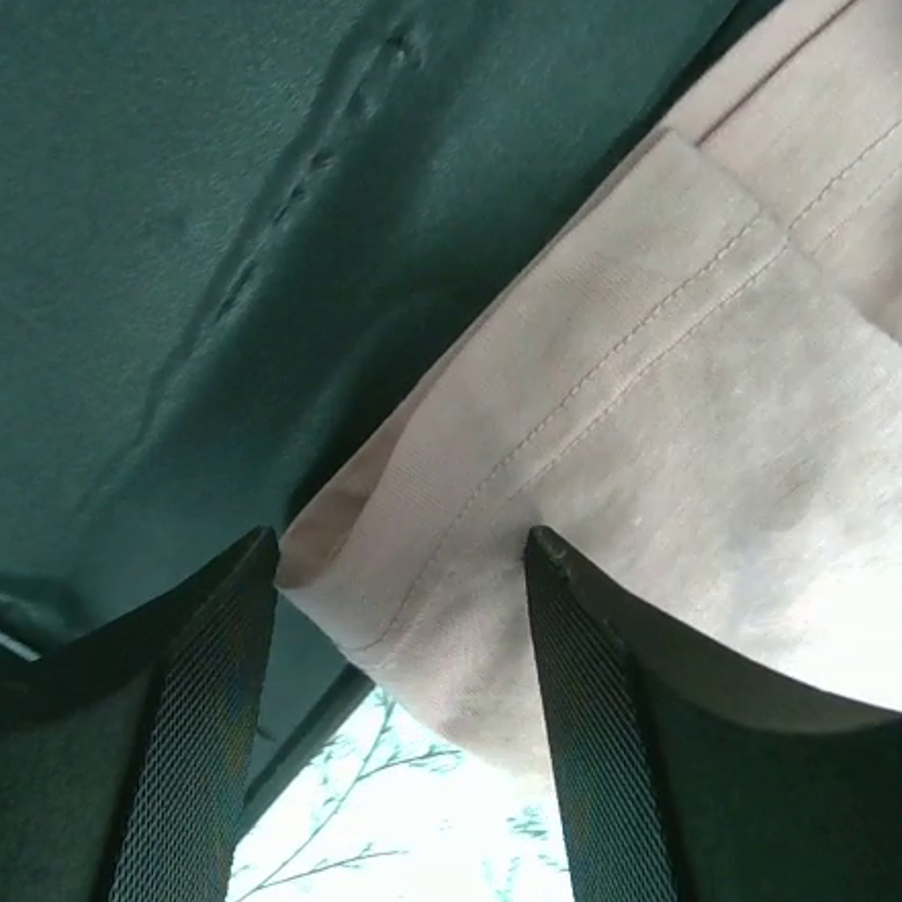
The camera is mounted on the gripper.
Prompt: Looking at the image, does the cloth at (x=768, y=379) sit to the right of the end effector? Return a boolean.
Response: True

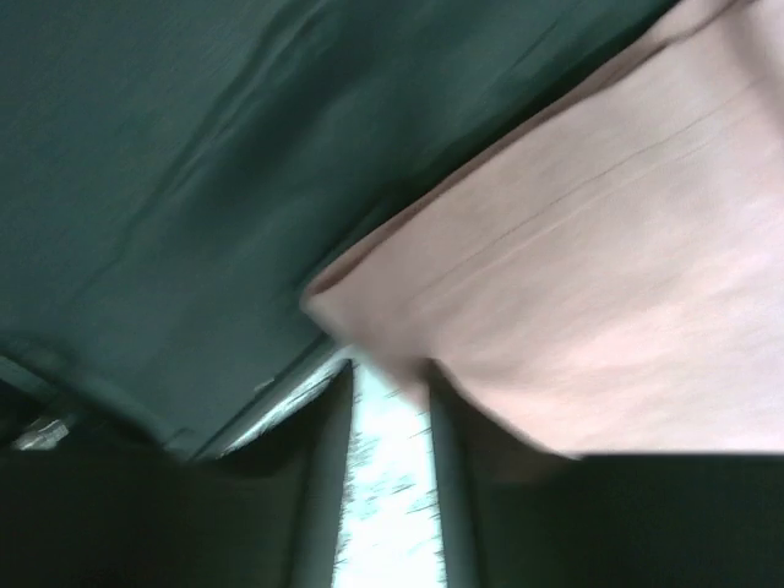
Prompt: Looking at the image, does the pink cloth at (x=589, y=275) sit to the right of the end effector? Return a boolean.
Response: True

